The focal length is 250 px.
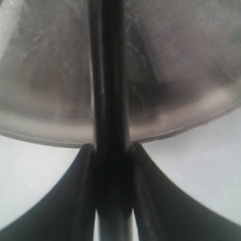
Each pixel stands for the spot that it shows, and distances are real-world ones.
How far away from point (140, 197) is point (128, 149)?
3.2 centimetres

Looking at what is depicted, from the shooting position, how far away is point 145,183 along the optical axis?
0.274 ft

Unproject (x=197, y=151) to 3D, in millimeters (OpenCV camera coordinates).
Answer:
(51, 21, 169)

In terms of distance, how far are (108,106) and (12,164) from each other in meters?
0.106

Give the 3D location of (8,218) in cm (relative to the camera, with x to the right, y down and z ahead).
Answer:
(-8.8, 7.7, 19.6)

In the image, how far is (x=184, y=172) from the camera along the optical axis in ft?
0.576

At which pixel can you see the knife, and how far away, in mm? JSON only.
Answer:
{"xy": [107, 76], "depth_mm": 104}

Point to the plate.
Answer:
(22, 76)

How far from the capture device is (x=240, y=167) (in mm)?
173

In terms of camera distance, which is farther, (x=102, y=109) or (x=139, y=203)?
(x=102, y=109)

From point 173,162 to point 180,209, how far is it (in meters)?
0.105

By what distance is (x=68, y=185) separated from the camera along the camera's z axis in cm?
8.2

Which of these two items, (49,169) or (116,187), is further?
(49,169)

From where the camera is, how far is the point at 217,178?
0.582 feet

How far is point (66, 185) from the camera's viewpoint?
0.269 feet

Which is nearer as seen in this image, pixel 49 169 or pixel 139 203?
pixel 139 203

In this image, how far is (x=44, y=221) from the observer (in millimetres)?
65

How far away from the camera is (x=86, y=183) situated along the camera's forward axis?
8.5 cm
